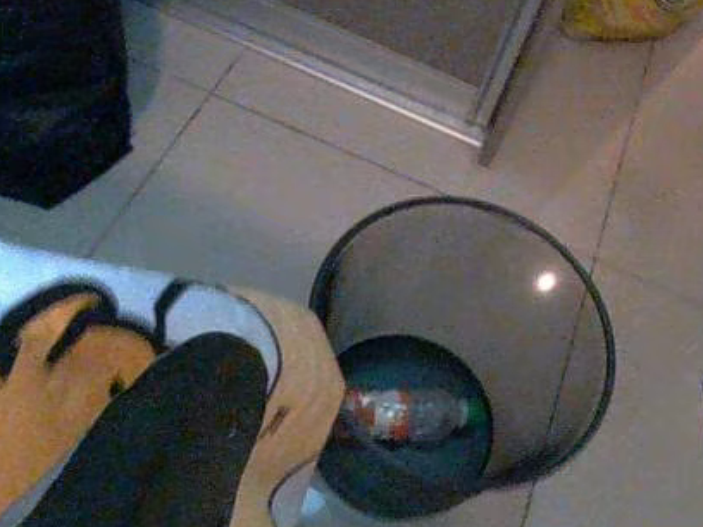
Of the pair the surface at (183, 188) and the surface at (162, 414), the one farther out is the surface at (183, 188).
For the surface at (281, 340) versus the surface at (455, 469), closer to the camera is the surface at (281, 340).
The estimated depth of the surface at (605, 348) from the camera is 21.2 inches.
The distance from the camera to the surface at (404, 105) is 38.6 inches.
